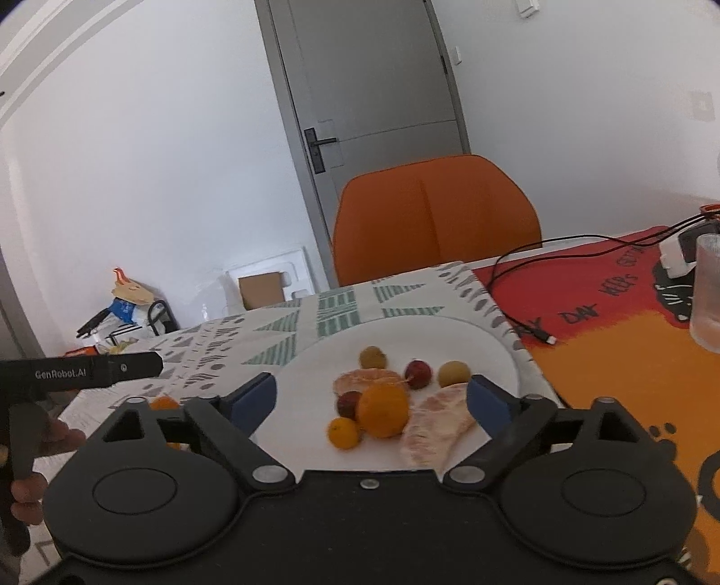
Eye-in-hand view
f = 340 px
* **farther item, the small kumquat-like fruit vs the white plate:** white plate
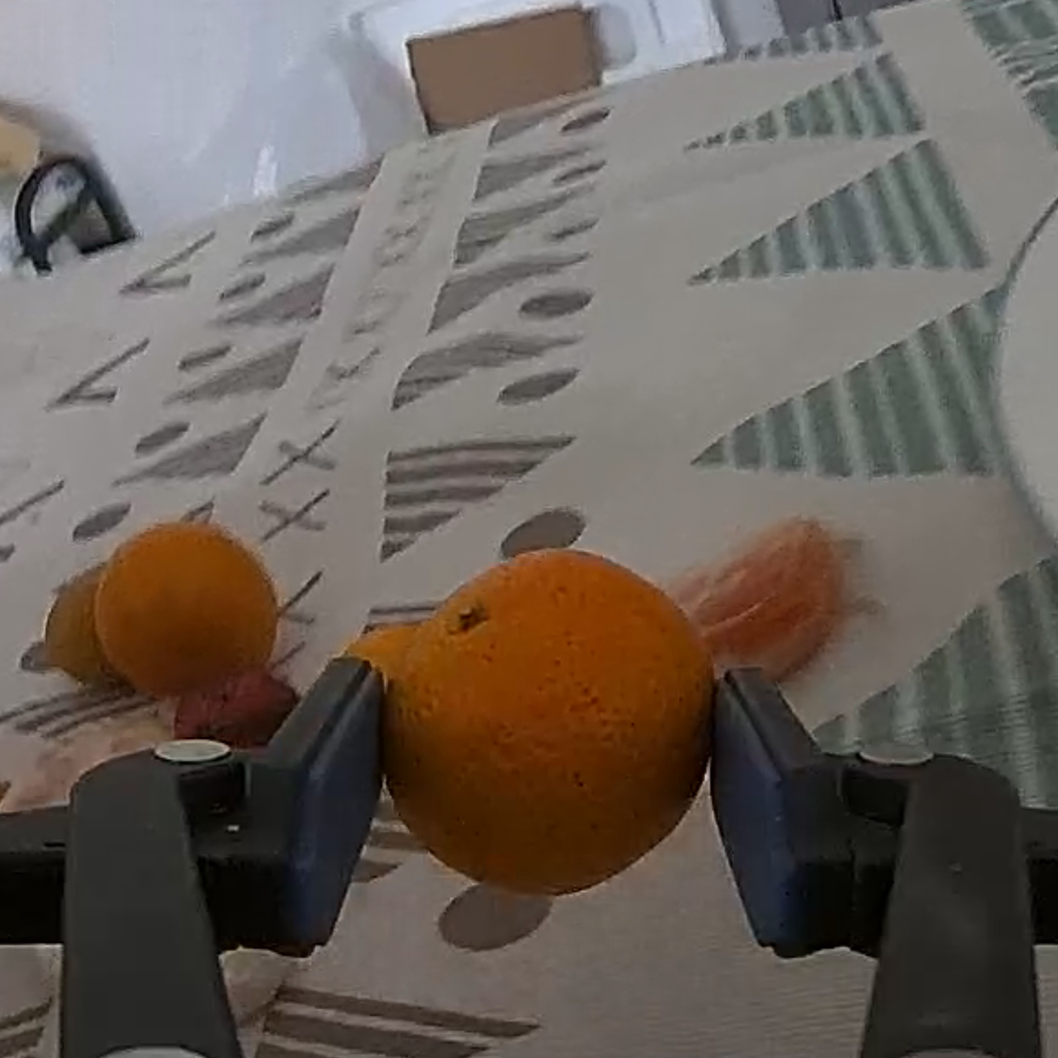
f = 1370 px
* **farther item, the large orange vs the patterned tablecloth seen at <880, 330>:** patterned tablecloth
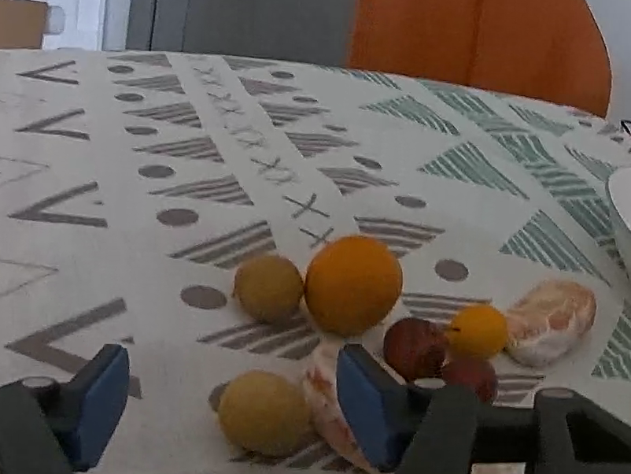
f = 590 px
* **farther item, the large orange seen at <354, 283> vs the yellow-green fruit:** large orange
